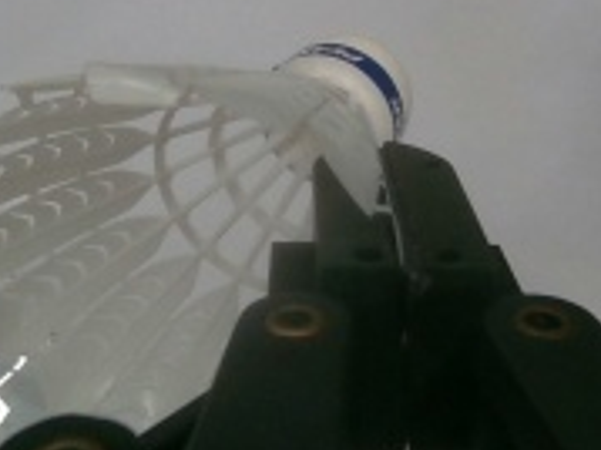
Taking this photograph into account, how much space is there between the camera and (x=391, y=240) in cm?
9.2

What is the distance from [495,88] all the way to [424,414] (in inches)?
14.20

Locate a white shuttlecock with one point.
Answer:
[223,162]

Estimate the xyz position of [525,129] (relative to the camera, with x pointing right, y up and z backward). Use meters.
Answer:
(0.129, 0.055, -0.413)

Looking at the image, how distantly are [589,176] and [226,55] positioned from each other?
8.56 inches

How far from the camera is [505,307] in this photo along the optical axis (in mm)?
75

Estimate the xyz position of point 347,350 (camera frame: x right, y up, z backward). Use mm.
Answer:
(5, -12, -71)

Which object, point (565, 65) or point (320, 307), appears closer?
point (320, 307)

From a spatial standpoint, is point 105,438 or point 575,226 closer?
point 105,438

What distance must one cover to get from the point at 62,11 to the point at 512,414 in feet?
1.116

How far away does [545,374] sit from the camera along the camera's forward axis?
65 mm

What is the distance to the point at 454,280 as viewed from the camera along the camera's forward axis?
0.080 m

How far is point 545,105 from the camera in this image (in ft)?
1.385

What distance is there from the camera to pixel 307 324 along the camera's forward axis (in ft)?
0.249

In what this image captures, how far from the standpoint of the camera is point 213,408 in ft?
0.206

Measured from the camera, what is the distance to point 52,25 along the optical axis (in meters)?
0.349

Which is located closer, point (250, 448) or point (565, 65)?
point (250, 448)

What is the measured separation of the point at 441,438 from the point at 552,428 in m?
0.027
